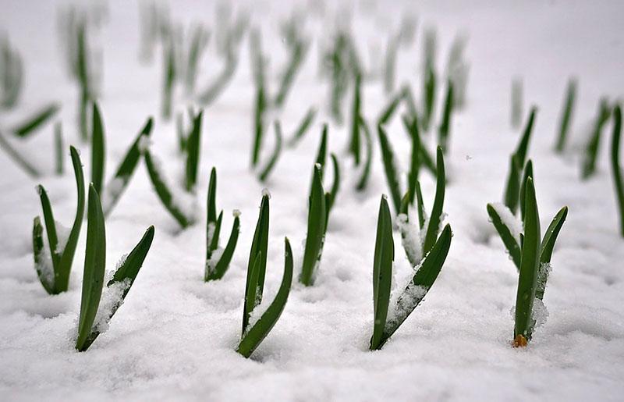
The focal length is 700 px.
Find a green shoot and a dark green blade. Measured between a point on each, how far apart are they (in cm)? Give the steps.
Green shoot: at (527, 271), depth ~ 39.0 cm
Dark green blade: at (91, 270), depth ~ 38.5 cm
Difference in the image plane ~ 24.1 cm
Depth difference = 39.0 - 38.5 = 0.5 cm
Total distance = sqrt(difference in the image plane**2 + depth difference**2) = sqrt(24.1**2 + 0.5**2) = 24.1 cm
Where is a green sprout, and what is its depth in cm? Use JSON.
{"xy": [96, 275], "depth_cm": 38.6}
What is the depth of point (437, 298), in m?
0.46
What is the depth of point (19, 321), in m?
0.43
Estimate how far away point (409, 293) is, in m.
0.40
